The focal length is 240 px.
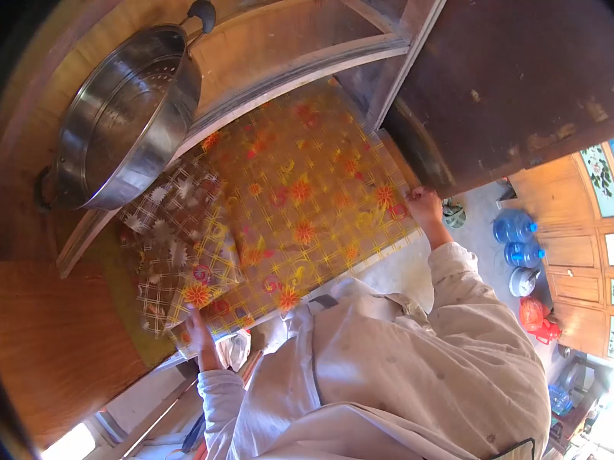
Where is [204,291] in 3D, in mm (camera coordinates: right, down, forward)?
(-242, 140, 497)

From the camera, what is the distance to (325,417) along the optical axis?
0.480 feet

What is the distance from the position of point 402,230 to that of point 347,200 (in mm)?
155

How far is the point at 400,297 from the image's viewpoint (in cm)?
43.4

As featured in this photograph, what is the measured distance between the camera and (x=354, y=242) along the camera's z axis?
55.1 cm

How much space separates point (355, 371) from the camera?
189 millimetres

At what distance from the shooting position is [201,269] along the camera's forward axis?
1.690 feet

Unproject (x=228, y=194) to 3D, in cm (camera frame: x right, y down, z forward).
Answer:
(-19.9, -9.0, 56.7)

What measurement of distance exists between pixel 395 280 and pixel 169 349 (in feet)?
4.448

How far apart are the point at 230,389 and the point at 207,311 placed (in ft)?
0.751

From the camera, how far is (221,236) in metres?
0.549

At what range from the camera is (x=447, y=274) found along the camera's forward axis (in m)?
0.367

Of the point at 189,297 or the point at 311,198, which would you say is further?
the point at 311,198

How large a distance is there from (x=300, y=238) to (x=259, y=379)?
0.345 metres

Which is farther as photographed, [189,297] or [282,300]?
[282,300]

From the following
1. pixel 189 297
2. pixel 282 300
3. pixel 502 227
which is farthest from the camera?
pixel 502 227

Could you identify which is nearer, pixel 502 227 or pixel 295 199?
pixel 295 199

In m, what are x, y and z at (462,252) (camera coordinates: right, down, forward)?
(0.287, 0.041, 0.368)

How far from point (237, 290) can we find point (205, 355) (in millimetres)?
185

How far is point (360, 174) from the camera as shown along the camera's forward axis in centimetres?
55.8

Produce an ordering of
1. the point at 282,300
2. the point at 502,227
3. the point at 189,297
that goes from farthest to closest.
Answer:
the point at 502,227 → the point at 282,300 → the point at 189,297

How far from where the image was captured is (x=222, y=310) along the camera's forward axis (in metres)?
0.560

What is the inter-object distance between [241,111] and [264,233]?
33.6 cm
